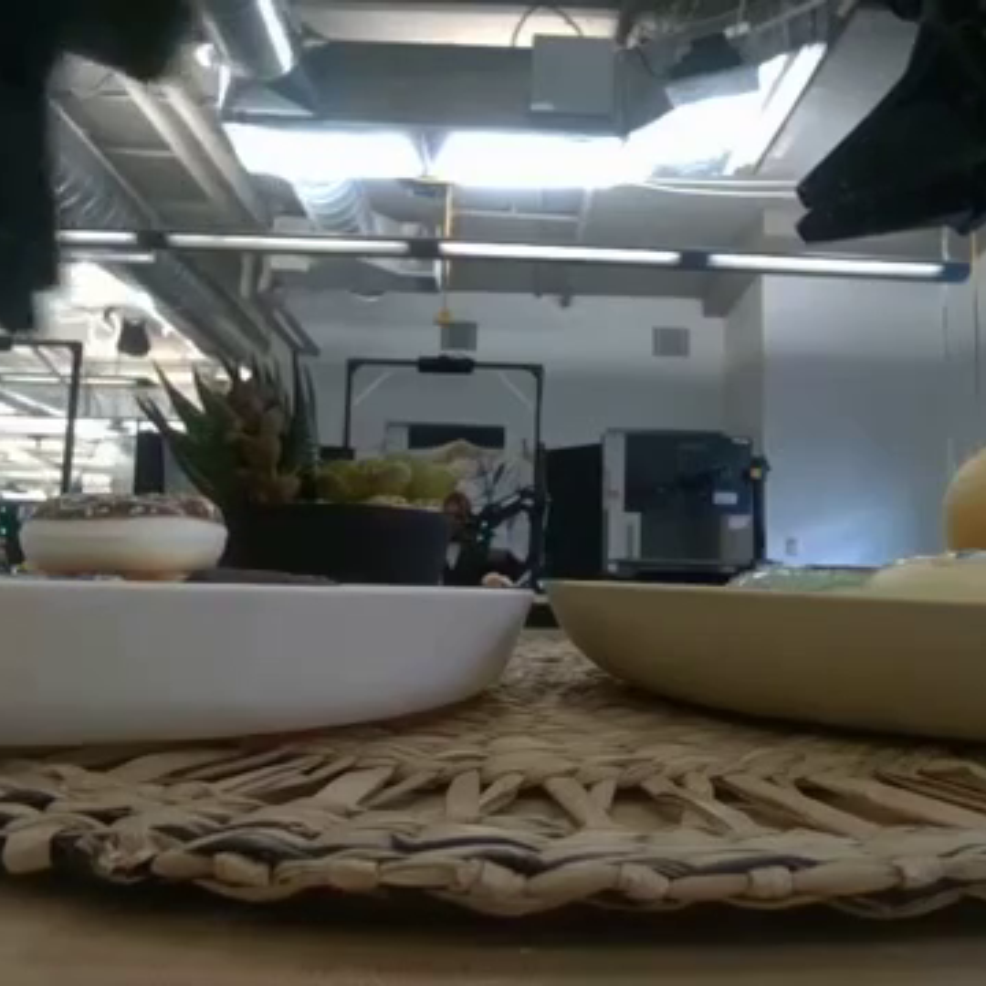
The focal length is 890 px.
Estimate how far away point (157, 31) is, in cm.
29.6
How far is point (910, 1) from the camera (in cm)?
39.9
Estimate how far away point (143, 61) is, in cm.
31.0
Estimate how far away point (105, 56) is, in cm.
30.4
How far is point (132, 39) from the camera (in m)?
0.299
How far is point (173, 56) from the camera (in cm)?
30.5
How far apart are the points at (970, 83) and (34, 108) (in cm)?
31.0
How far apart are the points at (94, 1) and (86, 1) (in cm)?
0.2
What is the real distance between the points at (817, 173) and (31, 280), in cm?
29.3
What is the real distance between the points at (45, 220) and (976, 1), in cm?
35.3
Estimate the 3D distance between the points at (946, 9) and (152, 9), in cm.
32.3
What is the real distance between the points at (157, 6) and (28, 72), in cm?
7.0
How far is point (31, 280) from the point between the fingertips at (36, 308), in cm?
1.8
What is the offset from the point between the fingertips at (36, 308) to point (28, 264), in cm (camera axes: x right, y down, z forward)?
0.7, -0.8, -1.7
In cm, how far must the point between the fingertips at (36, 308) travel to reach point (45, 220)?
2.7
